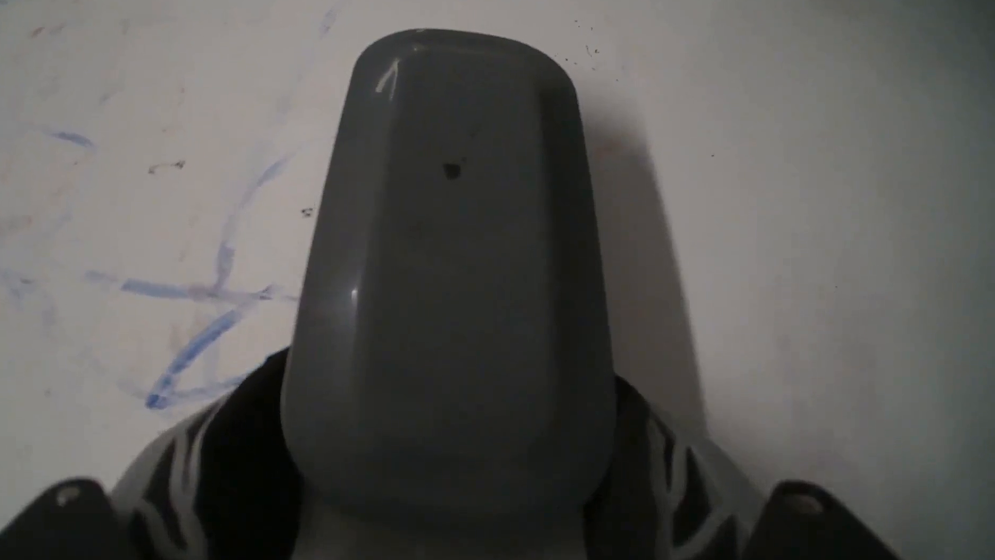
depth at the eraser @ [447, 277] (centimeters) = 9.6
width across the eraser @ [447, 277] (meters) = 0.060
